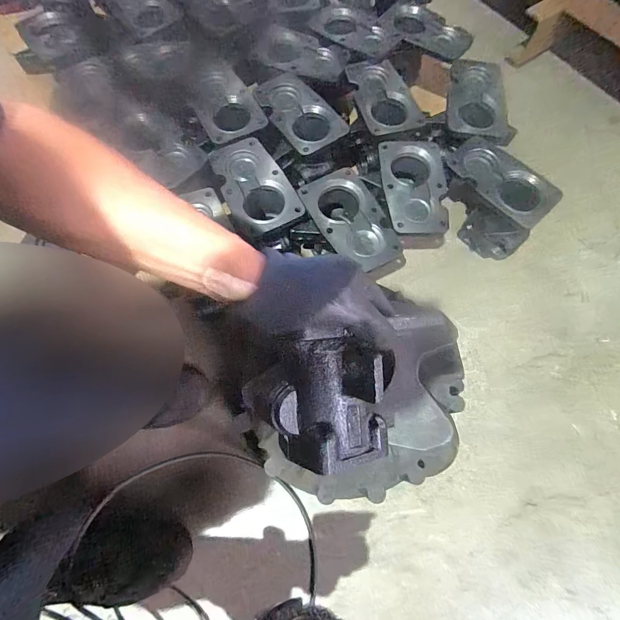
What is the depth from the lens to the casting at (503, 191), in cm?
65.5
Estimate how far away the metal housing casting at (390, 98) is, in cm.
67.6
